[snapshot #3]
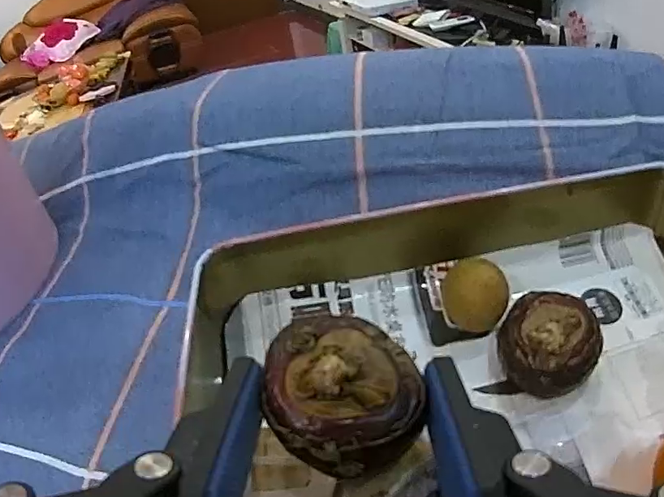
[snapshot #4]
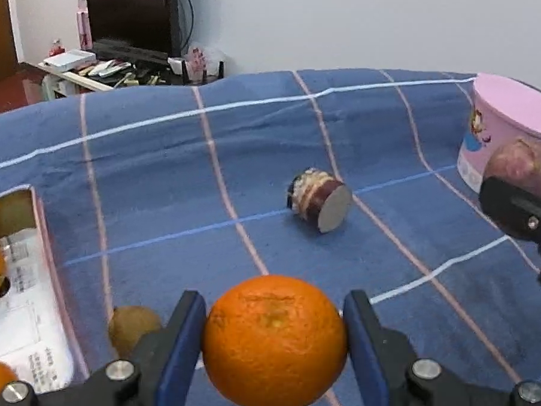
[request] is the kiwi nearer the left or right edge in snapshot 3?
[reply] right
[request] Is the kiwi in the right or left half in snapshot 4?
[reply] left
